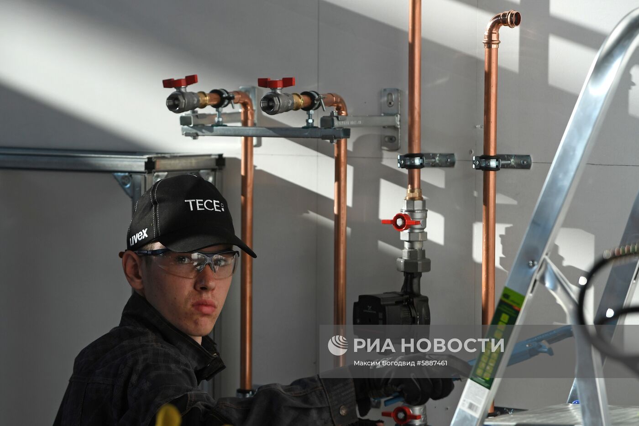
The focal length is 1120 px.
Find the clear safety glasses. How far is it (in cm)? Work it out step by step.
Pixel: (193, 262)
Endpoints: (135, 252), (236, 265)
Apparent size = sqrt((236 - 135)**2 + (265 - 252)**2) = 102 px
Real size ~ 18.6 cm
Depth = focal length * real size / apparent size = 1120 * 18.6 / 102 = 204.2 cm
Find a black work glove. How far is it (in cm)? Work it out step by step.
Pixel: (407, 379)
Endpoints: (355, 388), (469, 369)
Apparent size = sqrt((469 - 355)**2 + (388 - 369)**2) = 116 px
Real size ~ 20.5 cm
Depth = focal length * real size / apparent size = 1120 * 20.5 / 116 = 197.9 cm
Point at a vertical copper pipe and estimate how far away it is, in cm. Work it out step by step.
Pixel: (490, 176)
Endpoints: (490, 409), (494, 17)
Apparent size = sqrt((494 - 490)**2 + (409 - 17)**2) = 392 px
Real size ~ 93.5 cm
Depth = focal length * real size / apparent size = 1120 * 93.5 / 392 = 267.1 cm
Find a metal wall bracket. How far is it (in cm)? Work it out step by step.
Pixel: (268, 132)
Endpoints: (182, 129), (349, 133)
Apparent size = sqrt((349 - 182)**2 + (133 - 129)**2) = 167 px
Real size ~ 42.1 cm
Depth = focal length * real size / apparent size = 1120 * 42.1 / 167 = 282.3 cm
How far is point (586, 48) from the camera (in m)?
2.644
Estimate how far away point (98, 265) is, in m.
2.973
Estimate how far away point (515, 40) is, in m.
2.710
